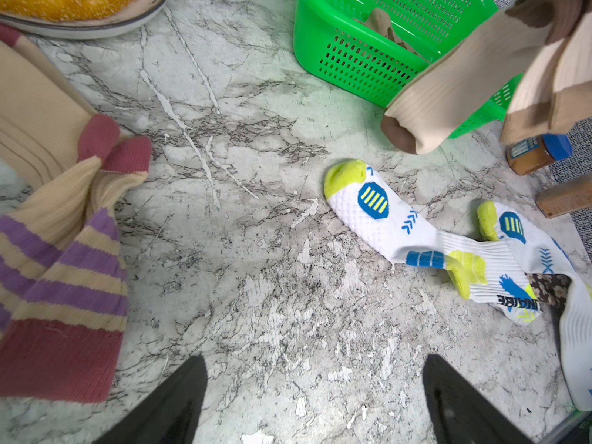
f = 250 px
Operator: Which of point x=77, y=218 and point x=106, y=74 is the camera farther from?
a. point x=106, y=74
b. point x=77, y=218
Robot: a
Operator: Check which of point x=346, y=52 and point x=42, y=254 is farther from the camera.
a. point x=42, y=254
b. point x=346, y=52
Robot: b
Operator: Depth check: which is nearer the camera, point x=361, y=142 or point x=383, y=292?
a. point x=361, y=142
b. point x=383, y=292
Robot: b
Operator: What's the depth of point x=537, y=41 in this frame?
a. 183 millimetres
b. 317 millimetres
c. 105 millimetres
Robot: a
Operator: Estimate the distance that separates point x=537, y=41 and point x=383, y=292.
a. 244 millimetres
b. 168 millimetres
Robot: a
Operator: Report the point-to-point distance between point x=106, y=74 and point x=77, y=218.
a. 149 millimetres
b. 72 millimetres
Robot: a
